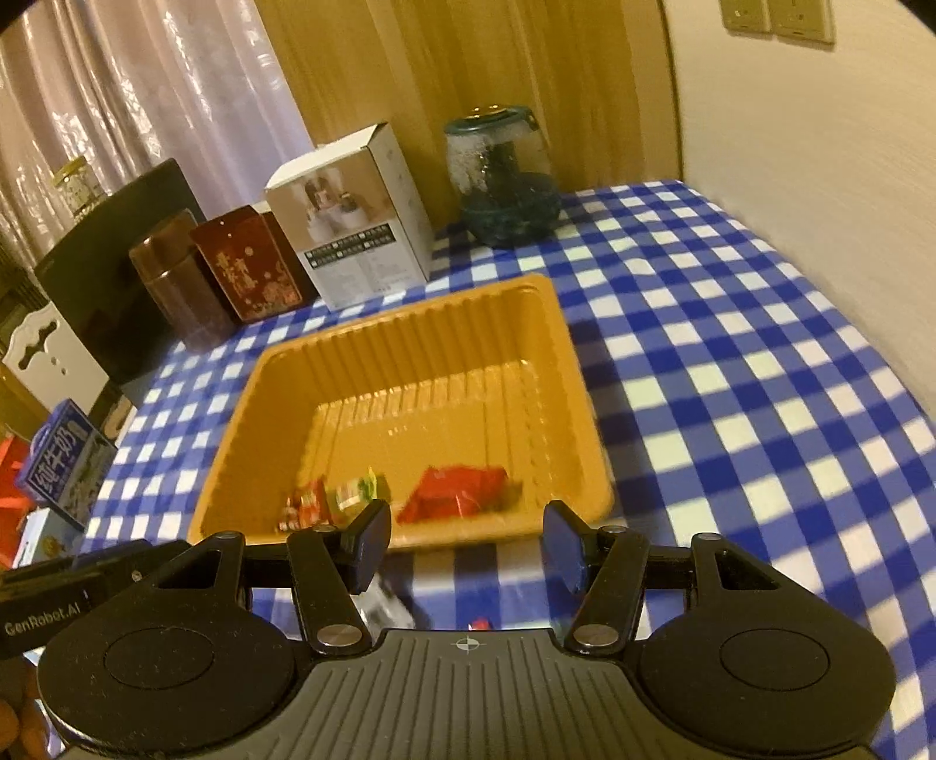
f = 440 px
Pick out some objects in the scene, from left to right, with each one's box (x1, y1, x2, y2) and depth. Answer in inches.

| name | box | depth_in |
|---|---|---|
| brown bottle | [129, 210, 238, 353] | 18.3 |
| yellow plastic bin | [188, 275, 613, 550] | 14.4 |
| white cardboard box | [266, 123, 434, 310] | 16.7 |
| red plastic package | [299, 477, 329, 528] | 11.5 |
| small snack packet | [329, 468, 378, 528] | 12.0 |
| small snack packet | [351, 574, 415, 641] | 9.2 |
| red plastic package | [397, 466, 507, 523] | 10.2 |
| glass jar | [445, 105, 561, 247] | 16.7 |

